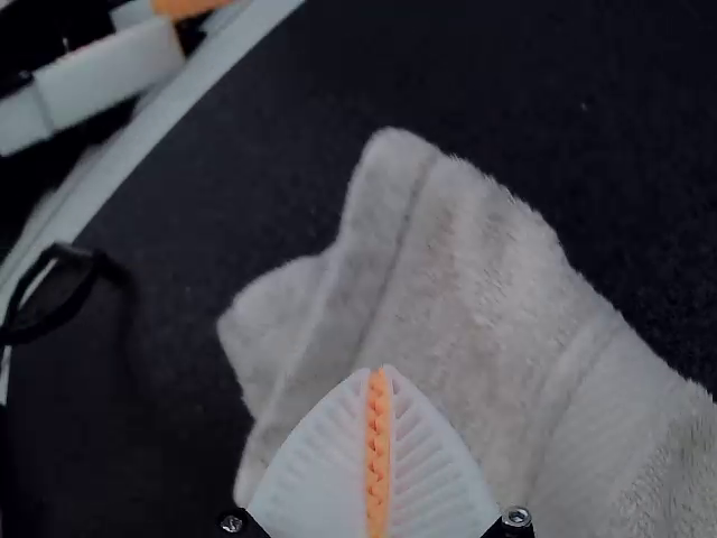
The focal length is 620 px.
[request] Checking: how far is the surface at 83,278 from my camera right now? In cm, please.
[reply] The depth is 36.6 cm.
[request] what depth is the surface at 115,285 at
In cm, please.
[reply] About 38.9 cm from the camera.
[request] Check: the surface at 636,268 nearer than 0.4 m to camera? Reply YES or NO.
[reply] YES
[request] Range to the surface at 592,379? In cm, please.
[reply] Approximately 15.0 cm.
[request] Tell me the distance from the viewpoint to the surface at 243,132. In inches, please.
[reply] It's roughly 15.0 in from the lens.
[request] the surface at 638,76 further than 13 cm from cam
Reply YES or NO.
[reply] YES
